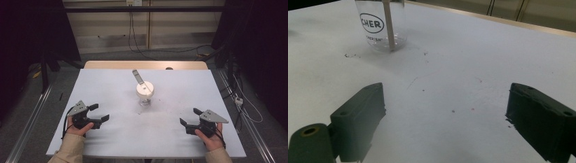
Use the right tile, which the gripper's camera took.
<question>What distance is there between the printed logo at pixel [370, 23] and the spot at [302, 112]? (Unit: centimetres) Roughly is fine. Leave out the unit.</question>
<answer>14</answer>
<question>Give the depth of the spot at [520, 45] relative to the camera. (Unit: centimetres) Roughly is fine. Leave out the unit.</question>
<answer>28</answer>
<question>Where along the depth axis is the printed logo at pixel [370, 23], counting from the camera? (Unit: centimetres) Roughly is fine. Leave out the unit.</question>
<answer>22</answer>
<question>What's the straight distance from the spot at [525, 52] over to the spot at [563, 71]? (Unit: centimetres) Roughly is fine. Leave out the unit.</question>
<answer>6</answer>
<question>How far is it from the spot at [425, 4] over to the spot at [296, 124]? (Unit: centimetres) Roughly is fine. Leave out the unit.</question>
<answer>53</answer>
